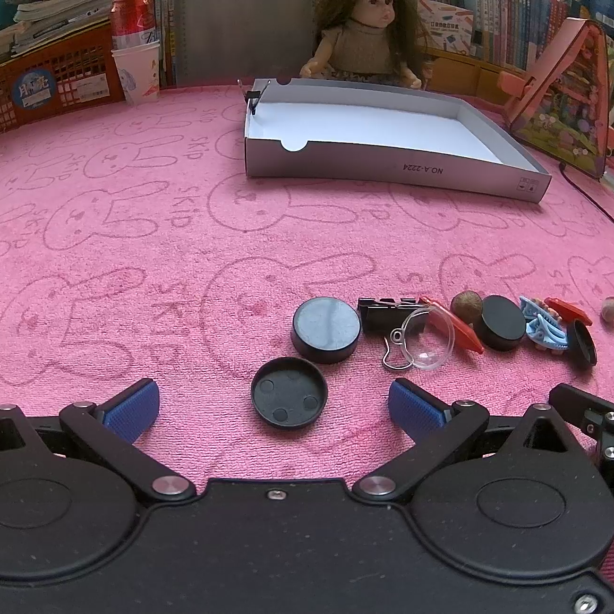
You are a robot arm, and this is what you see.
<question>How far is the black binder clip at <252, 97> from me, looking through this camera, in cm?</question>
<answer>33.9cm</answer>
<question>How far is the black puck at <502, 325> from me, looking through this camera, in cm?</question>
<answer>17.1cm</answer>
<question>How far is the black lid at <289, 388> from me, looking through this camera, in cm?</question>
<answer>15.3cm</answer>
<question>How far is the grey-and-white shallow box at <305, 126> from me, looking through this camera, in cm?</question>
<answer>35.7cm</answer>
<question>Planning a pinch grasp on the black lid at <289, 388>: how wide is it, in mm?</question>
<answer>34mm</answer>
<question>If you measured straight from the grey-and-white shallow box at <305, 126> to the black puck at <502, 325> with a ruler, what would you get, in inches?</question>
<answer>11.5in</answer>
